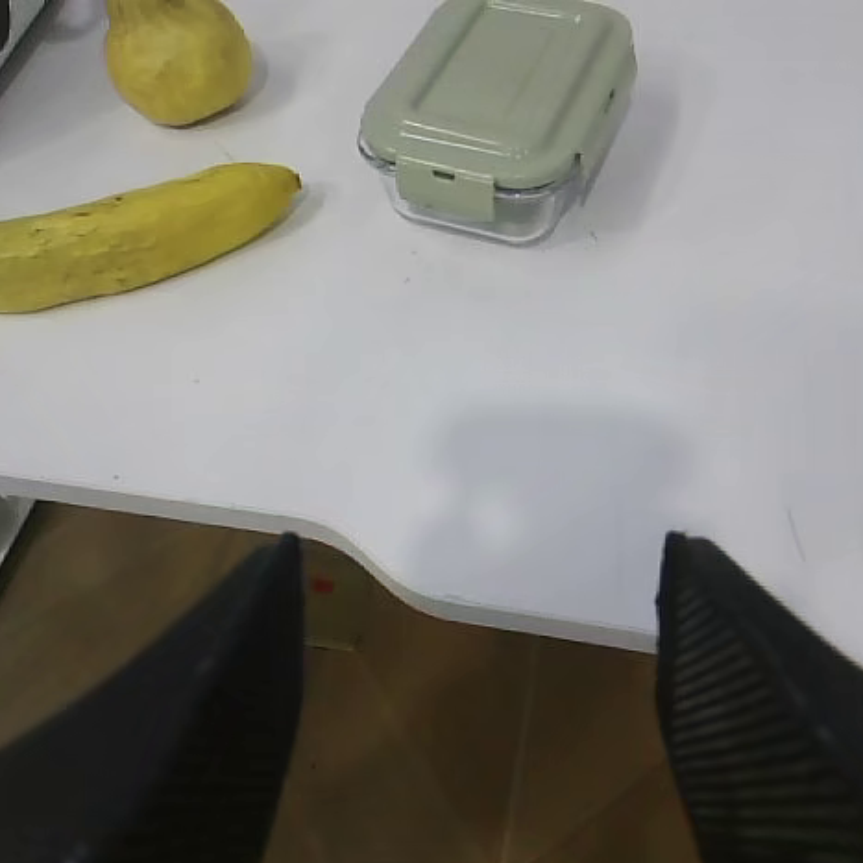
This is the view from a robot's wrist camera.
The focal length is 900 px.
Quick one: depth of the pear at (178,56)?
Approx. 462 millimeters
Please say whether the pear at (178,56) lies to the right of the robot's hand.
No
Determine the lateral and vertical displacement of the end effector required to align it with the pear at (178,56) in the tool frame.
143 millimeters to the left; 44 millimeters up
